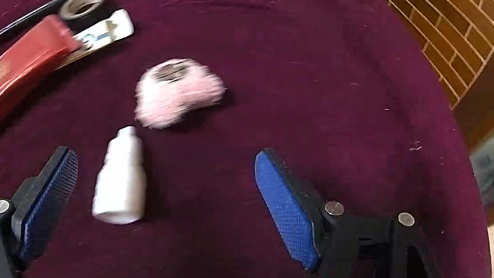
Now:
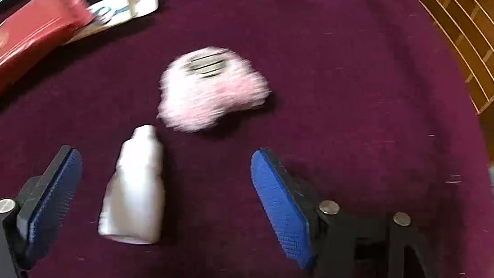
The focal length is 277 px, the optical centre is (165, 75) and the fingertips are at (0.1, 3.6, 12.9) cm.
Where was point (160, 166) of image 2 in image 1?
[141, 157]
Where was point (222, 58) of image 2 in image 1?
[184, 65]
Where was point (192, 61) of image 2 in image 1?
[160, 70]
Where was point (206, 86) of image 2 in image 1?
[171, 89]
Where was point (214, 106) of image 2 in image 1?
[178, 104]
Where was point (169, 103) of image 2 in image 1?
[144, 107]
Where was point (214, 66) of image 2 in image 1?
[178, 72]
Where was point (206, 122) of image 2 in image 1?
[173, 118]
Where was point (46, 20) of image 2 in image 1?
[40, 50]
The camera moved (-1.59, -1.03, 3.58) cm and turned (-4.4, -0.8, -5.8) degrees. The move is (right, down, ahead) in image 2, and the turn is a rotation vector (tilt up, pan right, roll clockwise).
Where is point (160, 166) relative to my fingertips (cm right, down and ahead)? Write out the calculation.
Match in image 1: (141, 157)
Lens distortion: small
With the camera's turn undone = (141, 157) rotated by (4.4, 0.8, 5.8) degrees = (138, 132)
Shift in y = 132 − 166 = -34 px
Pixels from centre = 132 − 75 = 57 px
Depth = (focal length × move down − pixels from centre × move ahead) ÷ shift = (277 × (-1.03) − 57 × 3.58) ÷ (-34) = (-285.31 − 204.06) ÷ (-34) = -489.37 ÷ (-34) = 14.4 cm
Right of the camera ≈ -0.3 cm
Down from the camera ≈ 4.9 cm
From the fingertips = (right, down, depth) − fingertips = (-0.3, 4.9, 14.4) − (0.1, 3.6, 12.9) = (-0.4, 1.3, 1.5) cm
Between the fingers? maybe
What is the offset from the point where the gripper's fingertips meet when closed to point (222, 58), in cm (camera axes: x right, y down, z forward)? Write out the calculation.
Match in image 1: (184, 65)
Lens distortion: small
With the camera's turn undone = (184, 65) rotated by (4.4, 0.8, 5.8) degrees = (190, 46)
Shift in x = 190 − 222 = -32 px
Pixels from centre = 190 − 165 = 25 px
Depth = (focal length × move right − pixels from centre × move ahead) ÷ shift = (277 × (-1.59) − 25 × 3.58) ÷ (-32) = (-440.43 − 89.5) ÷ (-32) = -529.93 ÷ (-32) = 16.6 cm
Right of the camera = (x − centre x) × depth ÷ focal length = (222 − 165) × 16.6 ÷ 277 = 3.4 cm
Down from the camera = (y − centre y) × depth ÷ focal length = (58 − 75) × 16.6 ÷ 277 = -1.0 cm
From the fingertips = (right, down, depth) − fingertips = (3.4, -1.0, 16.6) − (0.1, 3.6, 12.9) = (3.3, -4.6, 3.7) cm
Between the fingers? no
